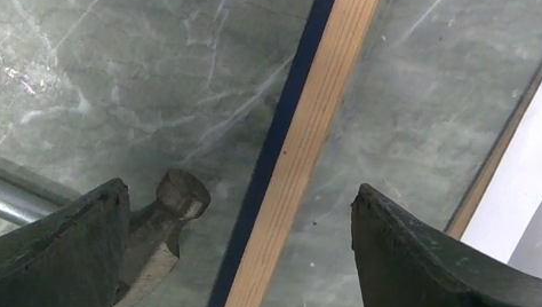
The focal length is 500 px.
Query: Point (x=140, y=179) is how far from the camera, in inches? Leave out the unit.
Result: 7.6
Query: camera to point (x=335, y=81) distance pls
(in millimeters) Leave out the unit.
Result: 182
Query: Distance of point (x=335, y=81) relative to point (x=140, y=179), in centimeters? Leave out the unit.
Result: 8.4
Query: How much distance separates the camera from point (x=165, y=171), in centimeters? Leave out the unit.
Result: 19.5
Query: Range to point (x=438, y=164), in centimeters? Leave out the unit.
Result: 22.7
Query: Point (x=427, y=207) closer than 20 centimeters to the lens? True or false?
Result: False
